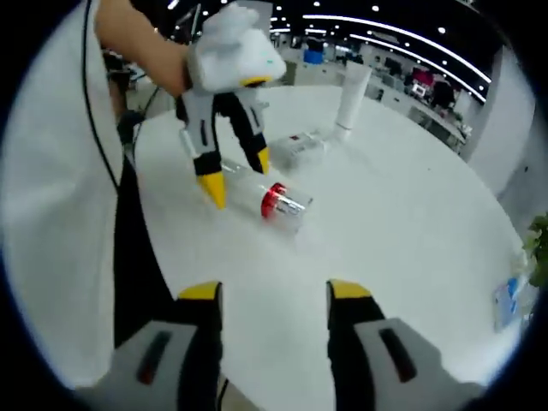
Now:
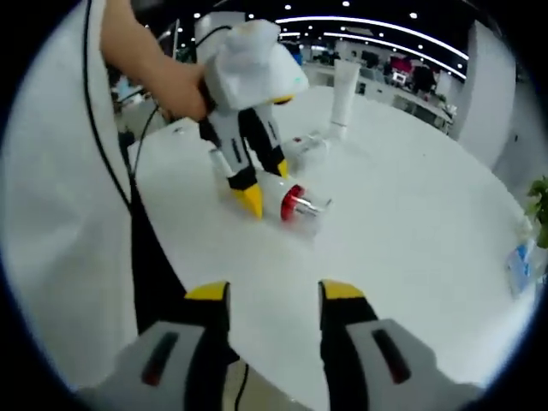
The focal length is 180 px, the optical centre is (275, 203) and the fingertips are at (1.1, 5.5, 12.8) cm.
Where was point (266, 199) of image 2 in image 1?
[244, 193]
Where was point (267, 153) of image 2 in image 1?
[248, 141]
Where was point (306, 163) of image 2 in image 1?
[301, 163]
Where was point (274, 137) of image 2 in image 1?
[256, 124]
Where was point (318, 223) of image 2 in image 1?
[300, 222]
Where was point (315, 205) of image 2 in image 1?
[296, 203]
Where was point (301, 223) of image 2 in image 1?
[282, 221]
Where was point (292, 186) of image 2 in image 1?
[274, 182]
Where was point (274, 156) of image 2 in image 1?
[255, 144]
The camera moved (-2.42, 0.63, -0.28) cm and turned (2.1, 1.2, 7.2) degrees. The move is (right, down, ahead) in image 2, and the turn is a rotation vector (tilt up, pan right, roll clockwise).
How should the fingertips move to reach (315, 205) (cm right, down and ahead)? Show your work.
Match in image 1: (296, 203)
Lens distortion: small
Without the rotation = (296, 203) rotated by (-2.1, -1.2, -7.2) degrees = (292, 207)
Parallax in x = 292 - 315 = -23 px
Pixels from centre = 292 - 275 = 17 px
Depth = (focal length * move right - pixels from centre * move ahead) / parallax = (180 * (-2.42) - 17 * (-0.28)) / (-23) = (-435.6 - (-4.76)) / (-23) = -430.84 / (-23) = 18.7 cm
Right of the camera = (x - centre x) * depth / focal length = (315 - 275) * 18.7 / 180 = 4.2 cm
Down from the camera = (y - centre y) * depth / focal length = (205 - 203) * 18.7 / 180 = 0.2 cm
From the fingertips = (right, down, depth) - fingertips = (4.2, 0.2, 18.7) - (1.1, 5.5, 12.8) = (3.1, -5.3, 5.9) cm
Between the fingers? no
